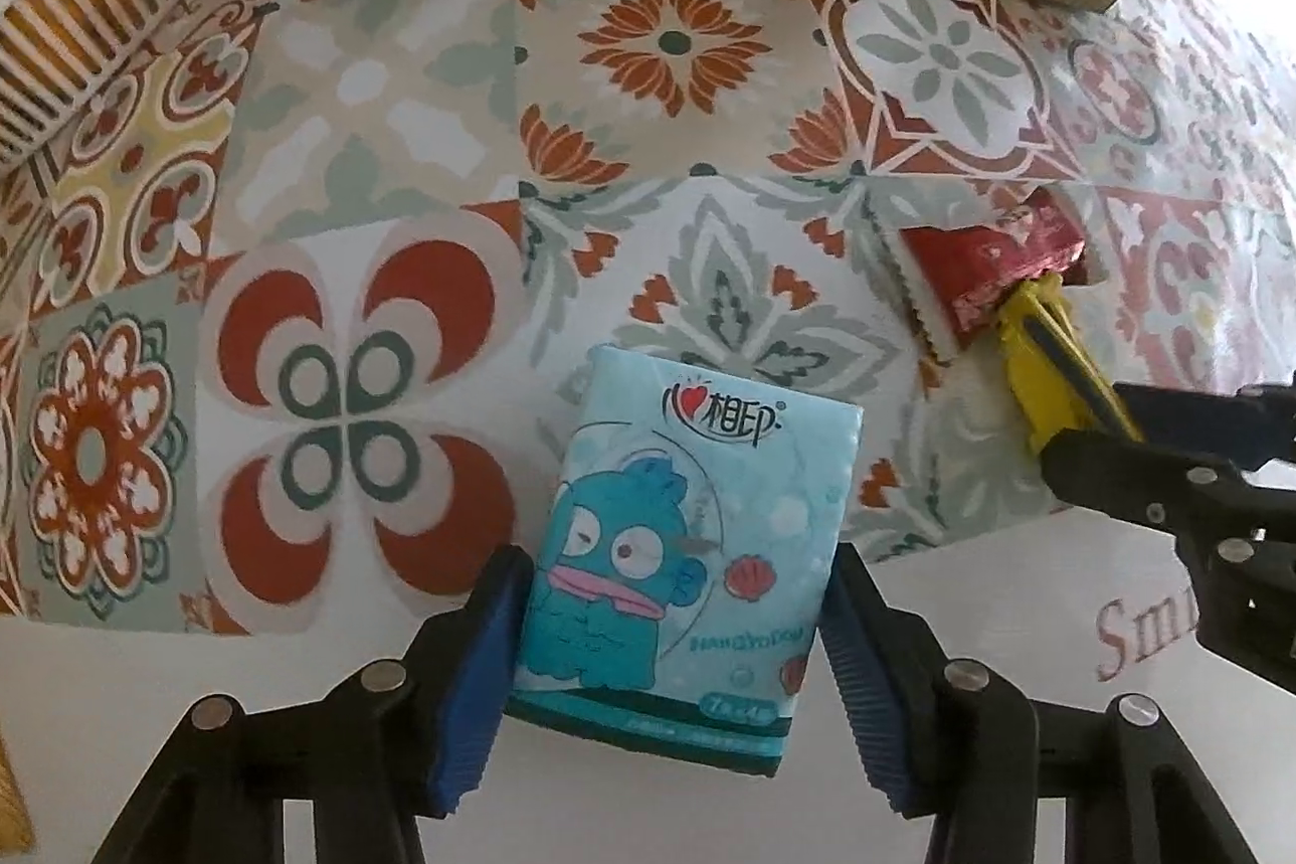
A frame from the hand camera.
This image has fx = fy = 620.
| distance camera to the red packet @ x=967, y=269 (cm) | 14 |
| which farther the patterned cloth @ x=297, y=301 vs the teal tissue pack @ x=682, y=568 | patterned cloth |
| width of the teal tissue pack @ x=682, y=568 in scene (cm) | 5 |
